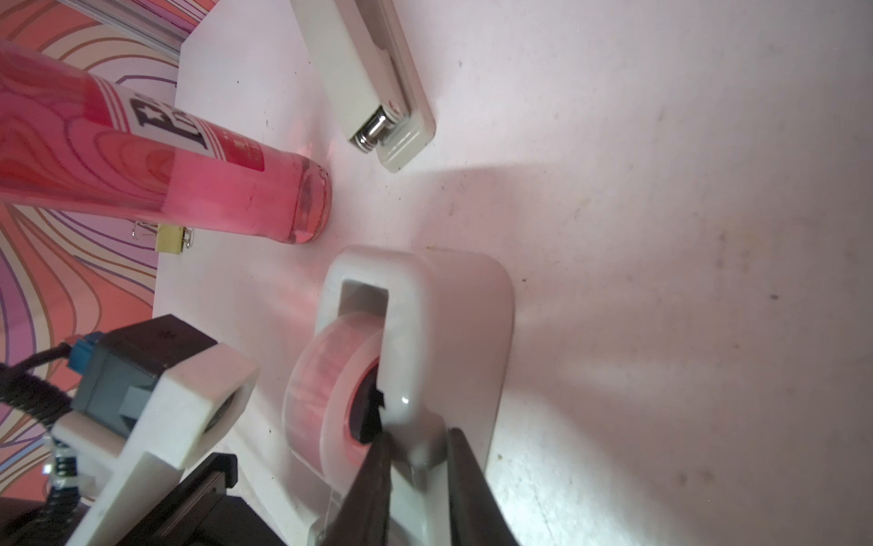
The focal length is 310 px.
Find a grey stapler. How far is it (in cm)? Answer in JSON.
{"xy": [373, 90], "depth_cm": 12.9}
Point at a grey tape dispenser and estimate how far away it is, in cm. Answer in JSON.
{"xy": [453, 321], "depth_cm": 9.6}
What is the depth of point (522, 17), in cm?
12.4
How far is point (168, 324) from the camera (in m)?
0.127
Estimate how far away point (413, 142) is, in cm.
14.9
